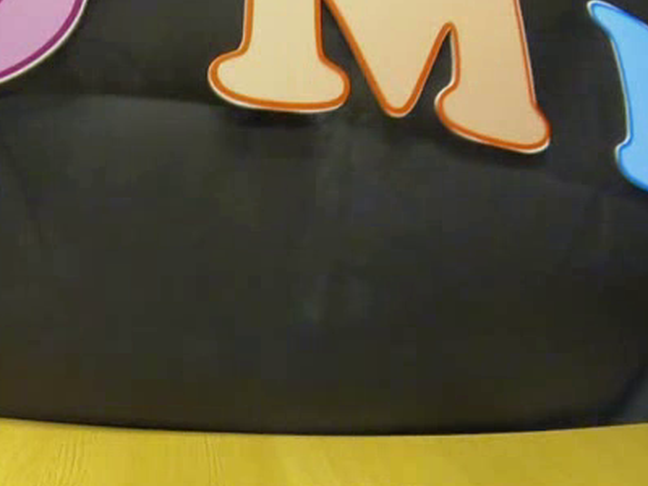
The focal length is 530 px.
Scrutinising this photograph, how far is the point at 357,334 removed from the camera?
0.448m

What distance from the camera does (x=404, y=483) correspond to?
41.1cm

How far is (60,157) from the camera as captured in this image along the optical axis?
13.80 inches

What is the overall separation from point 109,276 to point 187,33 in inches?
9.08

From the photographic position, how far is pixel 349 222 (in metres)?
0.428

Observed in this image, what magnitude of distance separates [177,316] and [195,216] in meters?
0.093

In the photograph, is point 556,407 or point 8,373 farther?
point 556,407

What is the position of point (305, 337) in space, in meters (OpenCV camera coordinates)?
(-0.015, 0.090, 0.434)

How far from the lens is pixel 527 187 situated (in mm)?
481

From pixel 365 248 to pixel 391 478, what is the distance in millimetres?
227

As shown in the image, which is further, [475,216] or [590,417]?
[590,417]

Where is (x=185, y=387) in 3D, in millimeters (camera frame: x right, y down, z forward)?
(-116, 140, 414)

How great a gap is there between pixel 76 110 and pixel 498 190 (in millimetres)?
365

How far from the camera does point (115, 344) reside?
386 millimetres

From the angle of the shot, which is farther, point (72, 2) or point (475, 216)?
point (475, 216)

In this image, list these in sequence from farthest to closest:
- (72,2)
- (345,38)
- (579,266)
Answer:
(579,266) > (345,38) > (72,2)

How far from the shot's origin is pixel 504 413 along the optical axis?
20.71 inches

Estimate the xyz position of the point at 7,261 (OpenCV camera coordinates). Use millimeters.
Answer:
(-241, 8, 347)

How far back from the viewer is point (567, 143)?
49.9cm

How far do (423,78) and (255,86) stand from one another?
151 mm

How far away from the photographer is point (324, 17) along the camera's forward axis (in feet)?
1.335

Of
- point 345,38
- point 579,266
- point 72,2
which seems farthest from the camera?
point 579,266

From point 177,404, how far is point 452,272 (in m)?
0.281
